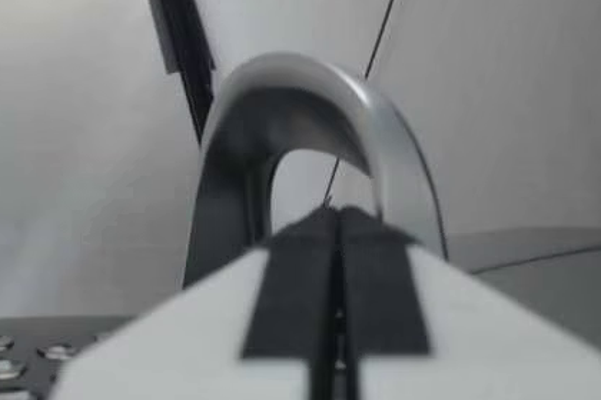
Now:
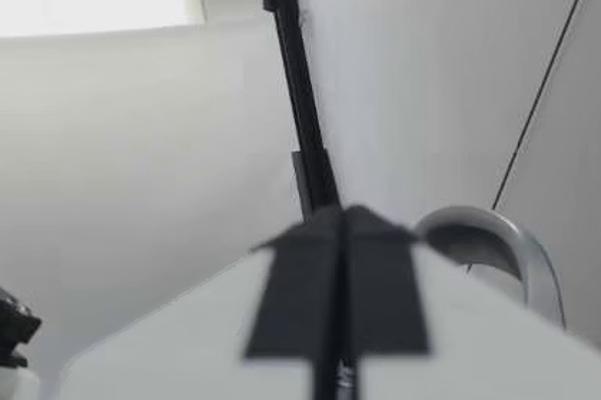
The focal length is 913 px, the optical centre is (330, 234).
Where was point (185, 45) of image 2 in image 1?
out of view
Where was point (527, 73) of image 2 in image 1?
out of view
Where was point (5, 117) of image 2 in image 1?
out of view
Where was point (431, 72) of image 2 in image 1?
out of view
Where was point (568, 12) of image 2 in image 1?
out of view
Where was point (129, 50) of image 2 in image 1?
out of view
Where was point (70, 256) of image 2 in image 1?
out of view
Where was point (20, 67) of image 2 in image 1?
out of view
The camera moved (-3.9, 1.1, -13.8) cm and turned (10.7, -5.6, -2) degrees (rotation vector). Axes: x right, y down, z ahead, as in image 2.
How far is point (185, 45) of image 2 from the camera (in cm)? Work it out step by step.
Match in image 1: out of view, so can't triangulate
Estimated depth ≈ 107.6 cm
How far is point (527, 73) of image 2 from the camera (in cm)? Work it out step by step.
Match in image 1: out of view, so can't triangulate
Estimated depth ≈ 71.0 cm
